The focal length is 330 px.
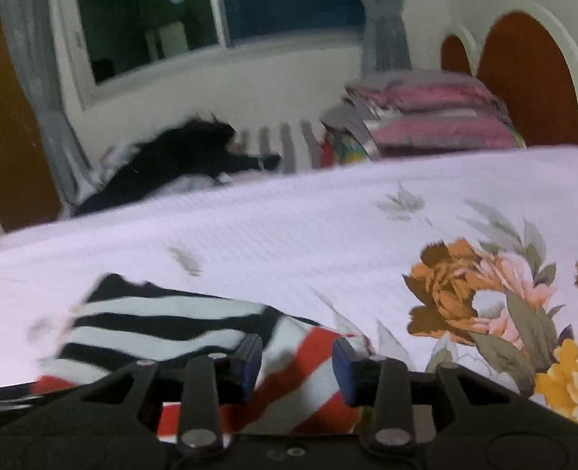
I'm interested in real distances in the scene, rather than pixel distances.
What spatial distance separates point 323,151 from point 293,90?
58.9 cm

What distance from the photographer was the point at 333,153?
1190 mm

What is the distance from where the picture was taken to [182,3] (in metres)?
1.396

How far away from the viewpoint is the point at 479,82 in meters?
0.887

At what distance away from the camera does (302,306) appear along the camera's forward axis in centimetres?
24.6

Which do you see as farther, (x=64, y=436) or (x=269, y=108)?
(x=269, y=108)

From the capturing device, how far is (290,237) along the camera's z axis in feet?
1.054

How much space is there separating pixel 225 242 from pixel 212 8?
169.1 centimetres

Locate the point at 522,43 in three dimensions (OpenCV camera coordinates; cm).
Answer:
(81.5, -71.6, 80.4)

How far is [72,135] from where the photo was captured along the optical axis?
5.190 feet

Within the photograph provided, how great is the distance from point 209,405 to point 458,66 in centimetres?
174.7

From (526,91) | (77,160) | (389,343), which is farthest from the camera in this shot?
(77,160)

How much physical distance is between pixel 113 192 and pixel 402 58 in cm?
152.9

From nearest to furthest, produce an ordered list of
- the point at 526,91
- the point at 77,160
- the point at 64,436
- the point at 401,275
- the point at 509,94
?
the point at 64,436
the point at 401,275
the point at 526,91
the point at 509,94
the point at 77,160

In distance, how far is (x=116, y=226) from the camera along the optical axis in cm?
40.1

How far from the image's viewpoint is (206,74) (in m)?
1.565

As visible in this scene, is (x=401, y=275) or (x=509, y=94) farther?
(x=509, y=94)

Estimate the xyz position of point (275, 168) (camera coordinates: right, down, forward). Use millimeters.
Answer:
(-51, -240, 1171)

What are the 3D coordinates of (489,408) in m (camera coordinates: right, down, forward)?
(0.045, 0.037, 0.055)

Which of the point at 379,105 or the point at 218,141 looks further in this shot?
the point at 218,141

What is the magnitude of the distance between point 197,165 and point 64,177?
113.4cm

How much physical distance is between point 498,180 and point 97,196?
1.181 m

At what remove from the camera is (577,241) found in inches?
9.30
